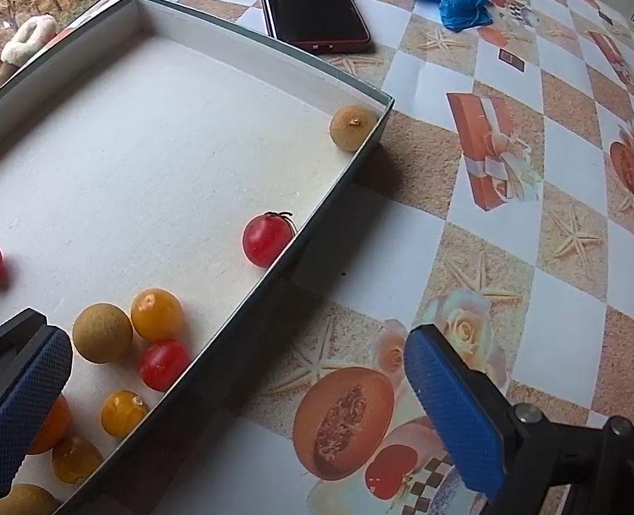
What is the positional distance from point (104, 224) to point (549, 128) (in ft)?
1.015

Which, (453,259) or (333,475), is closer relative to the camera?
(333,475)

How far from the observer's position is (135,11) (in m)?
0.234

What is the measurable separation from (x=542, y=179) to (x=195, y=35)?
0.257 m

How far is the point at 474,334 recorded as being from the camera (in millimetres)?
189

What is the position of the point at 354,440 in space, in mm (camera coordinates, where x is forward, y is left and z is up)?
(165, -20, -82)

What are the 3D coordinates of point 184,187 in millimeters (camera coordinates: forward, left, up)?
(199, 70, 37)

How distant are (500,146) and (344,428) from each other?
196mm

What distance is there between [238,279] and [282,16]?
8.13 inches

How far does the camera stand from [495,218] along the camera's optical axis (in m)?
0.217

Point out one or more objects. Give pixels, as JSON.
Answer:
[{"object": "table", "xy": [569, 85]}]

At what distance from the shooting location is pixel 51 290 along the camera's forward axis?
0.543ft

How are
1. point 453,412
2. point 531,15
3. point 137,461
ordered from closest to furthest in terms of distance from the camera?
1. point 453,412
2. point 137,461
3. point 531,15

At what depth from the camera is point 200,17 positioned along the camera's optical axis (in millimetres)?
218

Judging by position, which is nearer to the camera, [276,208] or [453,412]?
[453,412]

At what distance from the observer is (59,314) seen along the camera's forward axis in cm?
16.2

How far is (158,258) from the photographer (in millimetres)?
182

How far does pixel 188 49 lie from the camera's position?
0.243 metres
